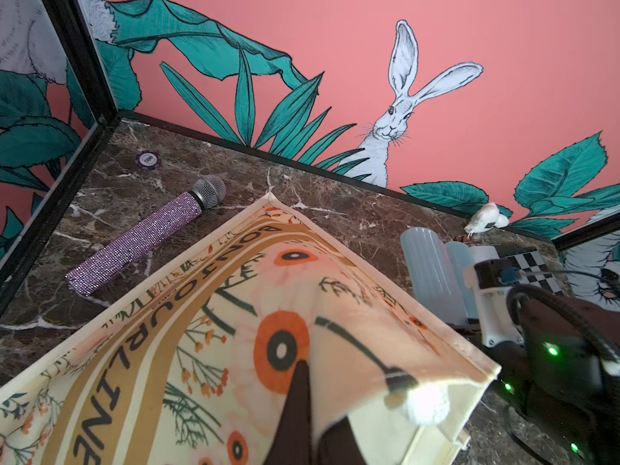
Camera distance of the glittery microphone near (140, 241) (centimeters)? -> 37.7 cm
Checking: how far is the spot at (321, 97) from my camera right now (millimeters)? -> 469 mm
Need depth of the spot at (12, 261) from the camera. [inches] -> 15.3 in
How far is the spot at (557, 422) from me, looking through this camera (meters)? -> 0.225 m
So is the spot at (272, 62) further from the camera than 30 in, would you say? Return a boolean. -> false
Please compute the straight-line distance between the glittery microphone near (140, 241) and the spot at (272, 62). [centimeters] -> 33.4 cm
